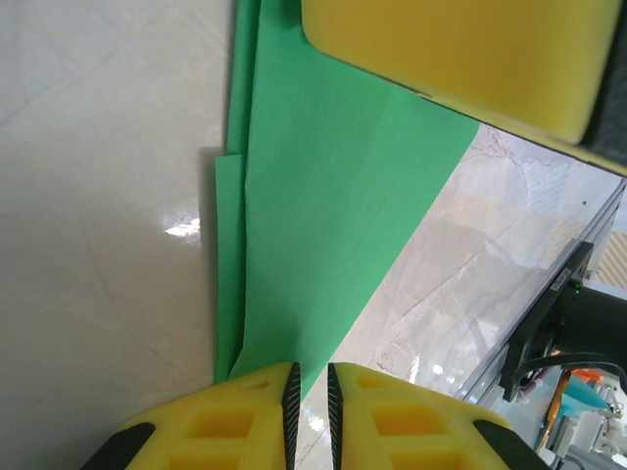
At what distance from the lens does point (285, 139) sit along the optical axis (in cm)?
7.0

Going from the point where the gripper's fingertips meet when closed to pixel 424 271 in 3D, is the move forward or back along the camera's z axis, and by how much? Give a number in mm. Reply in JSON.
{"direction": "forward", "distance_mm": 41}

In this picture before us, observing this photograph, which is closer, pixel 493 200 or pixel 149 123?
pixel 149 123

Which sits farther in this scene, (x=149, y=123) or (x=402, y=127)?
(x=402, y=127)

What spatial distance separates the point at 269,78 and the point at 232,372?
0.057 m

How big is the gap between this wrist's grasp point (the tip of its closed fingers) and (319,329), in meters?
0.013

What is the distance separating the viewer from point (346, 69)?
7.4 cm

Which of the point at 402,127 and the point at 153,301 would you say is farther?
the point at 402,127

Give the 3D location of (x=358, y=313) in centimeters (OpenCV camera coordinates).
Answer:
(1.4, 2.2, 10.9)

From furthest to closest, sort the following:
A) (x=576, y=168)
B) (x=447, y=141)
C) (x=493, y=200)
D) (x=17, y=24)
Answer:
(x=576, y=168) > (x=493, y=200) > (x=447, y=141) > (x=17, y=24)

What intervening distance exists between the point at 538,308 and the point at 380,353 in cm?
23.5

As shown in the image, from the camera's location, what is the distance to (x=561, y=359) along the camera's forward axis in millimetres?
292

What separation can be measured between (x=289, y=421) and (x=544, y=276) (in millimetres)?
297

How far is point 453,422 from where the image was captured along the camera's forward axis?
0.062 metres

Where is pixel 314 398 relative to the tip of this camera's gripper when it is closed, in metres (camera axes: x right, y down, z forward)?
(0.001, 0.010, 0.015)

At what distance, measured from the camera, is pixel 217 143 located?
0.061 meters

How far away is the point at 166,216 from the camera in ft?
0.193

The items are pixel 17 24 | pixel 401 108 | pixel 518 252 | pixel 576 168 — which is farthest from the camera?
pixel 576 168

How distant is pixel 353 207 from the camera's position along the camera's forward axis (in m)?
0.091

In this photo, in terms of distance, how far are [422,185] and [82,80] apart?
88mm

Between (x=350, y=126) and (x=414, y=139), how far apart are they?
0.089 ft

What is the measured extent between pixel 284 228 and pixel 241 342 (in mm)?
25

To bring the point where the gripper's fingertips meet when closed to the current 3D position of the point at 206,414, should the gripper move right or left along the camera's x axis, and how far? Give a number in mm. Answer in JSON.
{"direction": "left", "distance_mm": 19}

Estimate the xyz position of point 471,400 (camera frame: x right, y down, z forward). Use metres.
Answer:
(0.108, 0.109, 0.252)

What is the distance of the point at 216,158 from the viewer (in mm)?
61

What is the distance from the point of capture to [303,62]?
67mm

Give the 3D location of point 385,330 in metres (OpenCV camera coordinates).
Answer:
(0.025, 0.031, 0.126)
